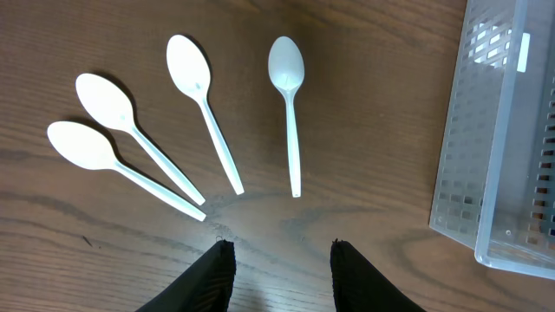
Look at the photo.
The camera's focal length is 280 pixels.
<question>Determine how far the end effector tips are from the white plastic spoon at column 105, row 100. Answer in a sentence.</question>
<answer>Measured at the fingertips, my distance to the white plastic spoon at column 105, row 100 is 26.5cm.</answer>
<question>sideways offset the white handle at column 159, row 157 vs gripper
Answer in a sentence.</question>
<answer>In the left-right direction, the white handle at column 159, row 157 is displaced from the claw by 12.1cm left.</answer>
<question>In gripper-forward terms, how far away is the white handle at column 159, row 157 from the tips? Answer in a sentence.</question>
<answer>Moving straight along its axis, the tool tip reaches the level of the white handle at column 159, row 157 after 18.2cm.</answer>
